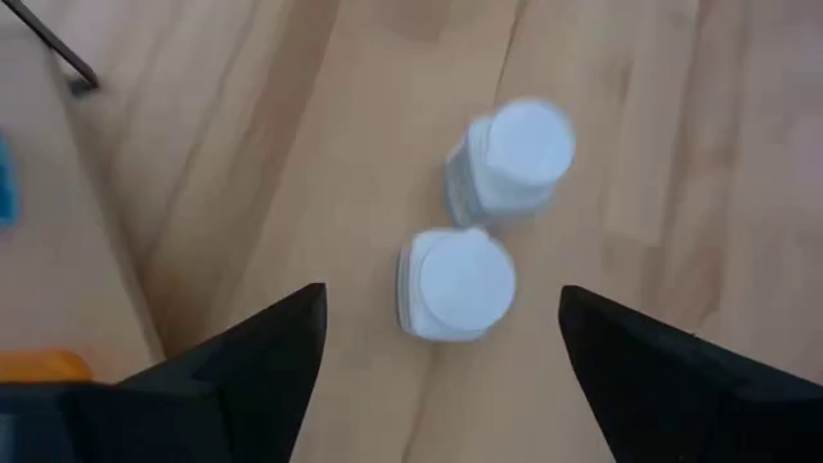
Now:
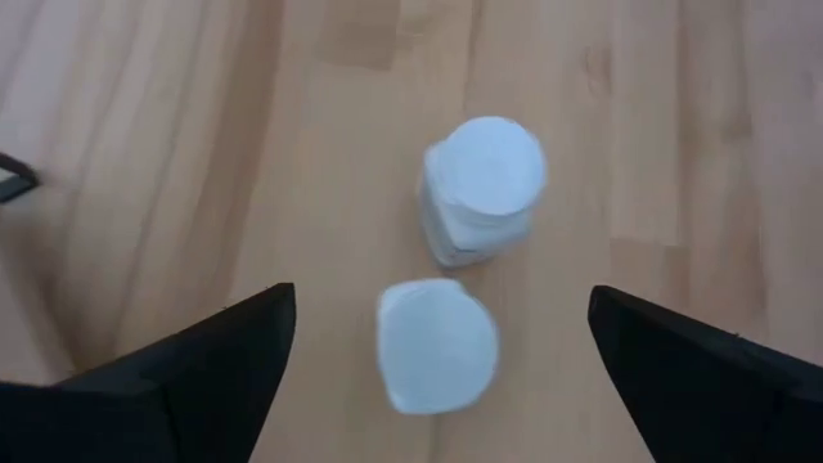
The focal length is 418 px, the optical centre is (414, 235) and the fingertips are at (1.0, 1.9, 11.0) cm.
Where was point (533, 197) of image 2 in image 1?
[559, 175]
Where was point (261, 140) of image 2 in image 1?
[310, 93]
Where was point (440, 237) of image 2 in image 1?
[467, 200]
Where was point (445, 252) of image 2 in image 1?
[466, 214]
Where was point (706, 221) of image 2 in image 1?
[684, 230]
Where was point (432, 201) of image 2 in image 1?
[470, 166]
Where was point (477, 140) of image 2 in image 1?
[522, 121]
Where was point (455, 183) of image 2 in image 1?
[498, 153]
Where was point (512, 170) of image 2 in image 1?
[546, 150]
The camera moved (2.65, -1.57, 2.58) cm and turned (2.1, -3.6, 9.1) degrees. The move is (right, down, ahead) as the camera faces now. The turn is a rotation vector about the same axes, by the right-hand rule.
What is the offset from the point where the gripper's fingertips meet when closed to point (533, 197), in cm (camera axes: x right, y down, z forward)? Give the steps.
Same point in image 1: (559, 175)
Lens distortion: small
Without the rotation = (559, 175) rotated by (-2.1, 3.6, -9.1) degrees = (578, 165)
Disparity in x = 578 − 533 = 45 px
Pixels from centre = 578 − 414 = 164 px
Depth = (focal length × move right − pixels from centre × move ahead) ÷ disparity = (418 × 2.65 − 164 × 2.58) ÷ 45 = (1107.7 − 423.12) ÷ 45 = 684.58 ÷ 45 = 15.2 cm
Right of the camera = (x − centre x) × depth ÷ focal length = (533 − 414) × 15.2 ÷ 418 = 4.3 cm
Down from the camera = (y − centre y) × depth ÷ focal length = (197 − 235) × 15.2 ÷ 418 = -1.4 cm
Offset = (right, down, depth) − fingertips = (4.3, -1.4, 15.2) − (1.0, 1.9, 11.0) = (3.3, -3.3, 4.2) cm
Would closing now pinch that exact spot? no
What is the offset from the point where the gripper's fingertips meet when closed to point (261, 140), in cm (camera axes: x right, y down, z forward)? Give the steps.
Same point in image 1: (310, 93)
Lens distortion: small
Without the rotation = (310, 93) rotated by (-2.1, 3.6, -9.1) degrees = (319, 127)
Disparity in x = 319 − 261 = 58 px
Pixels from centre = 319 − 414 = -95 px
Depth = (focal length × move right − pixels from centre × move ahead) ÷ disparity = (418 × 2.65 − (-95) × 2.58) ÷ 58 = (1107.7 − (-245.1)) ÷ 58 = 1352.8 ÷ 58 = 23.3 cm
Right of the camera = (x − centre x) × depth ÷ focal length = (261 − 414) × 23.3 ÷ 418 = -8.5 cm
Down from the camera = (y − centre y) × depth ÷ focal length = (140 − 235) × 23.3 ÷ 418 = -5.3 cm
Offset = (right, down, depth) − fingertips = (-8.5, -5.3, 23.3) − (1.0, 1.9, 11.0) = (-9.5, -7.2, 12.3) cm
Would closing now pinch that exact spot? no
